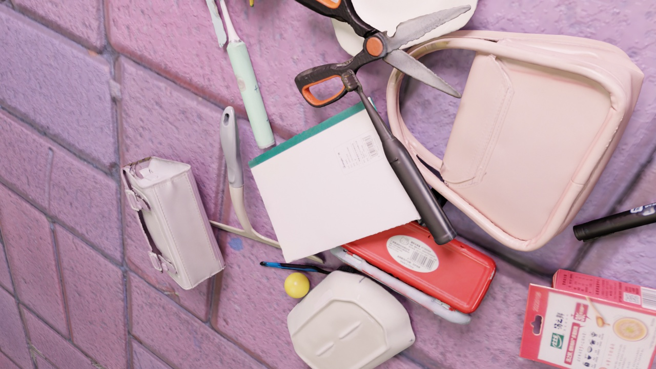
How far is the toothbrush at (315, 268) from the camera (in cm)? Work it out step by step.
Edges: (263, 266), (357, 270)
Real size across the view: about 14.9 cm
Apparent size = sqrt((357 - 263)^2 + (270 - 266)^2) = 94 px
Focal length: about 470 px
Distance = focal length * real size / apparent size = 470 * 14.9 / 94 = 74.5 cm
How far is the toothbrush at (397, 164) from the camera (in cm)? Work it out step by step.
Edges: (349, 70), (448, 242)
Real size across the view: about 21.3 cm
Apparent size = sqrt((448 - 349)^2 + (242 - 70)^2) = 198 px
Distance = focal length * real size / apparent size = 470 * 21.3 / 198 = 50.6 cm
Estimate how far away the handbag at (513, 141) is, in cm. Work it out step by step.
Edges: (385, 96), (639, 96)
Real size across the view: about 25.7 cm
Apparent size = 639 - 385 = 254 px
Distance = focal length * real size / apparent size = 470 * 25.7 / 254 = 47.6 cm
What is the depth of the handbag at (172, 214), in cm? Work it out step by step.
Edges: (149, 157), (196, 286)
Real size across the view: about 23.2 cm
Apparent size = sqrt((196 - 149)^2 + (286 - 157)^2) = 137 px
Distance = focal length * real size / apparent size = 470 * 23.2 / 137 = 79.6 cm
